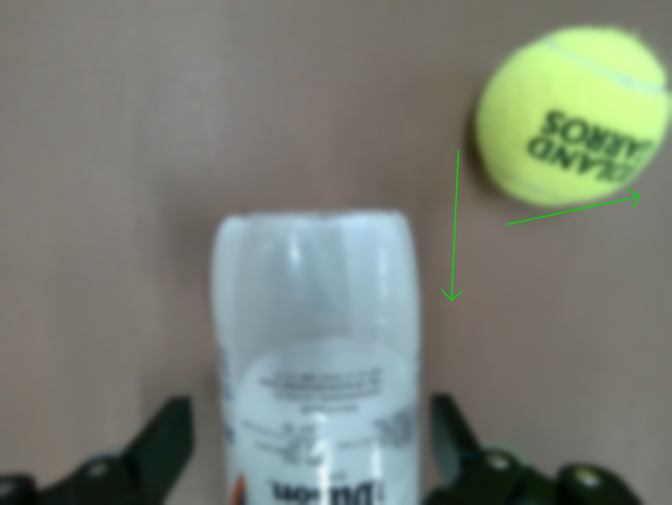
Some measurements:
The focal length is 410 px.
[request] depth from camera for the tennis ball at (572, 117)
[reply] 141 millimeters
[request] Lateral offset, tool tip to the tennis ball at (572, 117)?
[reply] right: 93 millimeters
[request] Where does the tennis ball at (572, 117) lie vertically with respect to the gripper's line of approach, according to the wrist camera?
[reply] up: 109 millimeters
